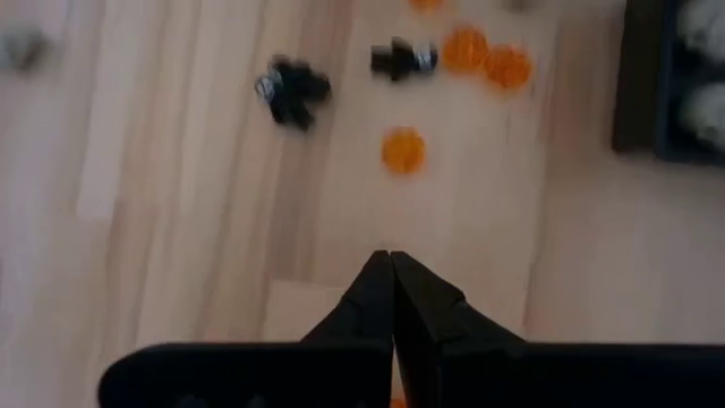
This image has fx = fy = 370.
Compute the depth of the surface at (270, 162) in camera coordinates. Use cm. Just the number.

20.0

How far would I have to move to get from the surface at (87, 230) to the surface at (270, 162) in a straight line, in cm? Just the number.

11.1

What depth would a depth sensor at the camera report for the surface at (394, 75), in cm? Just the number.

19.2

Estimate the camera's range to the surface at (87, 230). Use cm. Just the number.

20.5

Say the depth of the surface at (615, 273). Use cm. Just the number.

18.6

Estimate depth: the surface at (112, 54). Use cm. Just the number.

20.9

Is the surface at (474, 151) less than 10 centimeters from the camera?

no

What distance separates the surface at (25, 166) from the camera, in cm? Just the number.

20.9

